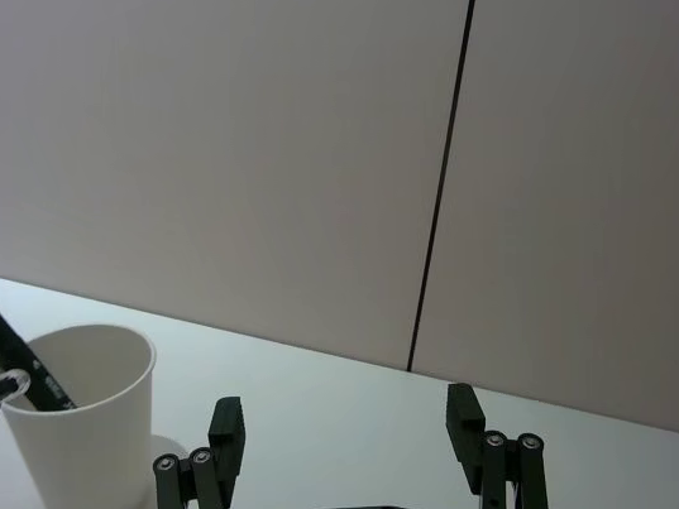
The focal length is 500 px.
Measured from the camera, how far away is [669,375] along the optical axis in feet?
1.439

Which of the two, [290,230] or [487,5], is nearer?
[487,5]

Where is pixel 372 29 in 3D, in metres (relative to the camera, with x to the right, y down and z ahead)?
(0.025, -0.175, 0.387)

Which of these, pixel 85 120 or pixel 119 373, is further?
pixel 85 120

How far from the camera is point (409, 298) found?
0.472 meters

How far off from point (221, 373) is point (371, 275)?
170 mm

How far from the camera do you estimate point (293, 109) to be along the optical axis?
1.398 feet

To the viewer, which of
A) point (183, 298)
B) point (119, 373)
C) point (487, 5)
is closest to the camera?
point (119, 373)

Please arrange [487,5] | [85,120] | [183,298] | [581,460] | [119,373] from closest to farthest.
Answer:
[119,373]
[487,5]
[581,460]
[85,120]
[183,298]

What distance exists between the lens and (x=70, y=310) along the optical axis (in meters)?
0.539

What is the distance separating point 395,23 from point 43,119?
355mm

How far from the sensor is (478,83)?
384mm

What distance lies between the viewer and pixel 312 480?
1.240ft

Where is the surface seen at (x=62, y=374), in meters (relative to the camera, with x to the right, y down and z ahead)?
(-0.180, 0.078, 0.319)

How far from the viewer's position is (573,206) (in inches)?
15.82

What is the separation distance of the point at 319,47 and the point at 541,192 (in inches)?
8.45

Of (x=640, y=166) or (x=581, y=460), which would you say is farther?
(x=581, y=460)

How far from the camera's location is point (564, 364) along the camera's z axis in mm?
460

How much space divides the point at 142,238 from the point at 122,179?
6.3cm

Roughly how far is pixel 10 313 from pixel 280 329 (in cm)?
28.9

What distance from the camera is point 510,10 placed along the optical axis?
359 millimetres

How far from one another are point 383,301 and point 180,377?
20.5 cm

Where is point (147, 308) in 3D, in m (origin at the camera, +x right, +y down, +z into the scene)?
(-0.213, 0.060, 0.549)
